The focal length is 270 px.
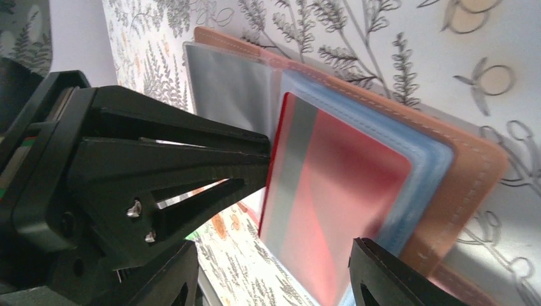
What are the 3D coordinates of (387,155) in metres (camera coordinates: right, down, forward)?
(0.035, 0.000, 0.082)

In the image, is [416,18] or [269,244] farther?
[269,244]

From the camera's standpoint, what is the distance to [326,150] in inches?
3.94

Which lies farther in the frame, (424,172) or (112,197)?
(112,197)

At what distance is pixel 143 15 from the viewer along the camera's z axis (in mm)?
270

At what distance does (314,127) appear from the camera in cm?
10.2

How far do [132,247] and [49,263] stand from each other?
3.0 cm

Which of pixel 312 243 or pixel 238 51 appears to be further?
pixel 238 51

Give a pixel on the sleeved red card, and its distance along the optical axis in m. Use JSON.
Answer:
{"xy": [344, 178], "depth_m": 0.097}

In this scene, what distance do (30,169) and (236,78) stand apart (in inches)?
3.78

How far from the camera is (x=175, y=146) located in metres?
0.109

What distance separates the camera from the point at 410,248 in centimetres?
8.9

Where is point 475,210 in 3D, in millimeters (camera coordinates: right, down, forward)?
(55, 15, 73)

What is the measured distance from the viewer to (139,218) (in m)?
0.111

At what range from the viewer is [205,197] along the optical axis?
135 mm

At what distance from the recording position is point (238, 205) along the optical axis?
0.202 metres

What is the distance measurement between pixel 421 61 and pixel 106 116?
0.118 m

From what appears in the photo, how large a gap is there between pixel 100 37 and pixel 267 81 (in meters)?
0.489
